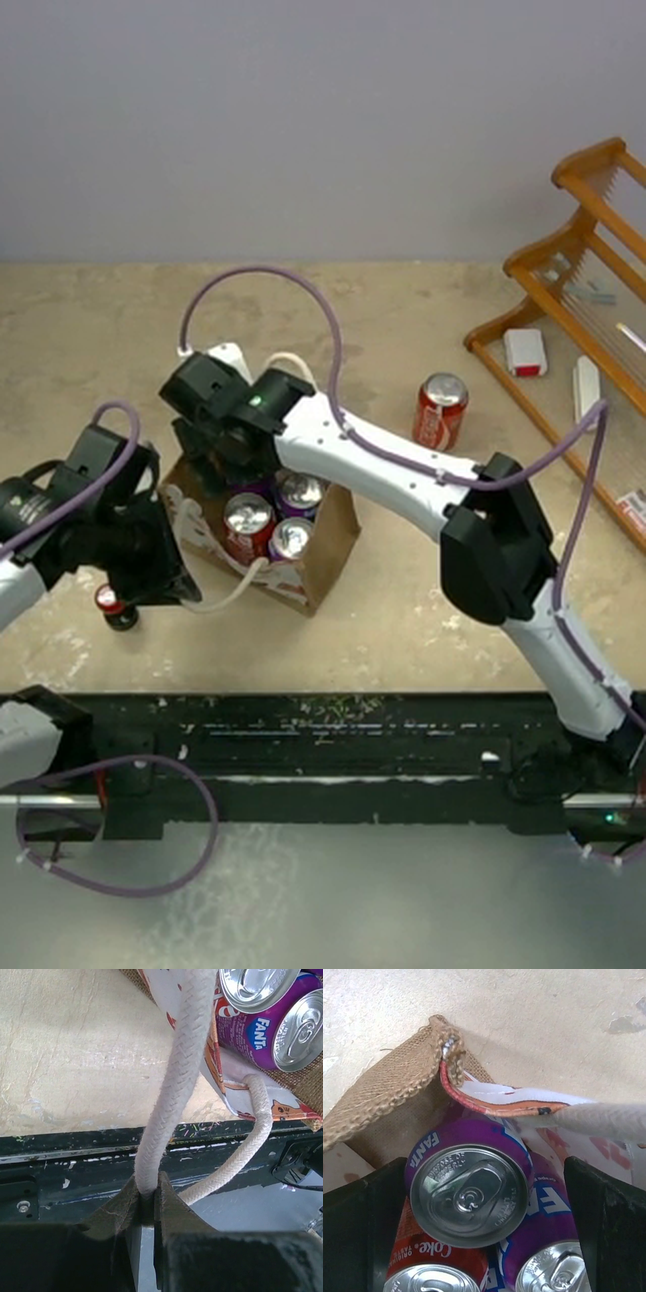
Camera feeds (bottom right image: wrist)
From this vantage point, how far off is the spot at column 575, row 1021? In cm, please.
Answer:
It's 21.2 centimetres away.
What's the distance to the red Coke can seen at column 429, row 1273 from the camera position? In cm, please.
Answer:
I'd say 13.3 centimetres.
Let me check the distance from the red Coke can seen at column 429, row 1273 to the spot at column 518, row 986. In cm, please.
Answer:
approx 19.9 centimetres
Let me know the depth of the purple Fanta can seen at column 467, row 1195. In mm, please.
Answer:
Maybe 116 millimetres.
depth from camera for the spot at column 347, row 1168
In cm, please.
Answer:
Its depth is about 19.9 centimetres.
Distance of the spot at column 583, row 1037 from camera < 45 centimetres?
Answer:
Yes.
